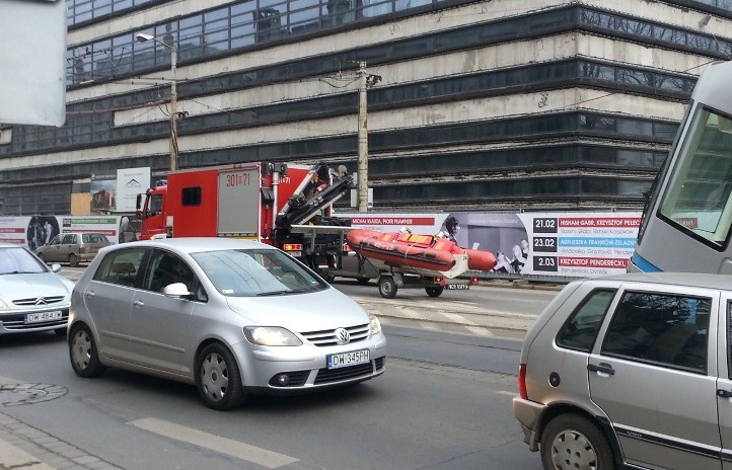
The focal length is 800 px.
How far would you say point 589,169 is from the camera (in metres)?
34.6

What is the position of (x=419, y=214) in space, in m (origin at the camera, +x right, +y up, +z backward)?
(1.77, 0.69, -26.84)

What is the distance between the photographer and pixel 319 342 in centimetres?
716

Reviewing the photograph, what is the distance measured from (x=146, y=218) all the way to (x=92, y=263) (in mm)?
15260

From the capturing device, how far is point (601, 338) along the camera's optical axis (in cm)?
495

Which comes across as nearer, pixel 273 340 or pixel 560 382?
pixel 560 382

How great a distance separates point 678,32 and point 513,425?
35430 mm

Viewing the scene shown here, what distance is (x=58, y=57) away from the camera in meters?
3.87

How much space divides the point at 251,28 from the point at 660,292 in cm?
4521

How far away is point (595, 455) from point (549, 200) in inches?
1223

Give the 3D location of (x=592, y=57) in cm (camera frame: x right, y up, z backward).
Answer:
(959, 753, -3421)

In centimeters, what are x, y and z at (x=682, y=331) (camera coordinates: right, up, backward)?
(182, -56, -463)

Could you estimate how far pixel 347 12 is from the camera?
42372 mm

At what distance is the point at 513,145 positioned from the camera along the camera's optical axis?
36.2 meters

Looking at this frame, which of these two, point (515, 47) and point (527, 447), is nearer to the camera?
point (527, 447)

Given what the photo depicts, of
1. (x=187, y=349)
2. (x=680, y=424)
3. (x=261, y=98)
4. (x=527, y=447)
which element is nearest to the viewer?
(x=680, y=424)

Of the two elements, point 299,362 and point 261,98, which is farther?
point 261,98

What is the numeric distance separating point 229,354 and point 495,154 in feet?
102

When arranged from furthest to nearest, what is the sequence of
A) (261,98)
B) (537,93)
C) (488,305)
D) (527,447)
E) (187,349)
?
(261,98) → (537,93) → (488,305) → (187,349) → (527,447)

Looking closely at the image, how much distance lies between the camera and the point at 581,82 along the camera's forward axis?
111ft

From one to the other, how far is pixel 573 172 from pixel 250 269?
28.4m

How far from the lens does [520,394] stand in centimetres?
537

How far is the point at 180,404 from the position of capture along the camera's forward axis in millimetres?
7698
